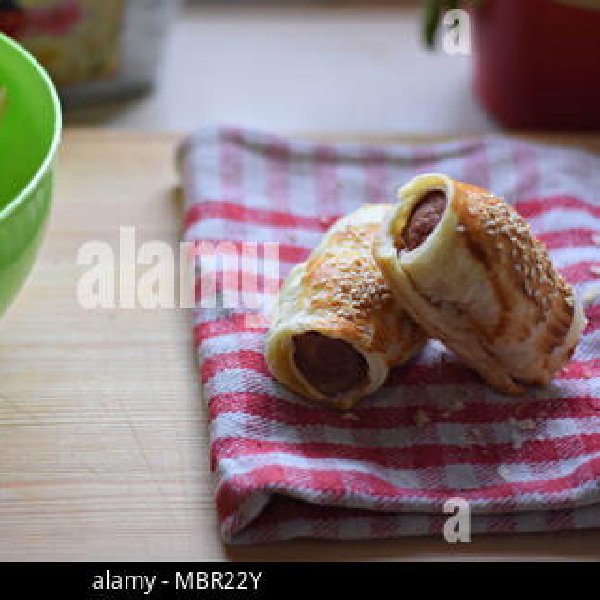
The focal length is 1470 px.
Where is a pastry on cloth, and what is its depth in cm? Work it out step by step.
Pixel: (479, 282)
Endpoints: (400, 192), (557, 370)
Size in pixels = sqrt((557 - 400)^2 + (370 - 192)^2) = 237 px
Actual size ≈ 8.0 cm
Distance = focal length * actual size / size in pixels = 1470 * 8.0 / 237 = 49.6 cm
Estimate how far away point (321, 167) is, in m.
0.62
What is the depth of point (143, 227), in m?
0.60
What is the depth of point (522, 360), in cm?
49.9
